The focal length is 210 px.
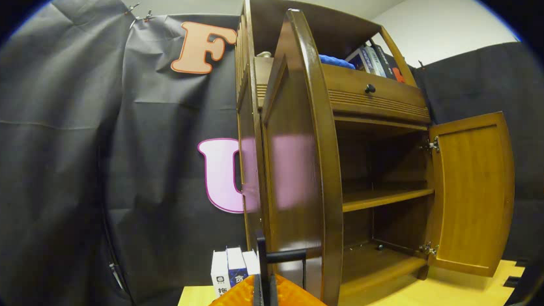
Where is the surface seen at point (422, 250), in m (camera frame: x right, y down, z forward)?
(0.497, 0.328, 0.471)

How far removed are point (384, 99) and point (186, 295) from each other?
878 mm

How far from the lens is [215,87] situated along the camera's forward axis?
69.1 cm

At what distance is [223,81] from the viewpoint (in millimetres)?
701

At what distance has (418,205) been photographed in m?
0.533

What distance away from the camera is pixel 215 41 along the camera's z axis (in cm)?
71.0

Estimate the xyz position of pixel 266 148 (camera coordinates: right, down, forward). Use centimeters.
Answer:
(-0.8, -0.9, 34.2)

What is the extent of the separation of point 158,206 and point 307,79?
0.542m

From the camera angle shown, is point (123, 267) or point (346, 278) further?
point (346, 278)

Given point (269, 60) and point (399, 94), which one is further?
point (399, 94)

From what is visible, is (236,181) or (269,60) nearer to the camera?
(269,60)

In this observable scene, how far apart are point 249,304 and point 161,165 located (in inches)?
21.45

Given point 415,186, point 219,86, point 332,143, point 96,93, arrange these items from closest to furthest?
point 332,143 < point 96,93 < point 415,186 < point 219,86

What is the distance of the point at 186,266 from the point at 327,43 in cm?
111.2

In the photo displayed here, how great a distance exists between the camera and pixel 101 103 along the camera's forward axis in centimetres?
36.5

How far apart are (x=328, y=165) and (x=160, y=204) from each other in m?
0.531

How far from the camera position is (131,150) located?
1.503ft

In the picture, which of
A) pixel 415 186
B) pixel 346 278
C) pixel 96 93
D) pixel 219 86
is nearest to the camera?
pixel 96 93

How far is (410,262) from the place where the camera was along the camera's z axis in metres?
0.461

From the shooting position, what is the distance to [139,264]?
0.393m

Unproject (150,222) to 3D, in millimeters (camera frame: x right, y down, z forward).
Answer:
(-329, 204, 465)

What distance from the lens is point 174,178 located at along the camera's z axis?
1.845 feet

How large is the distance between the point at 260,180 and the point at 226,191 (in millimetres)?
347
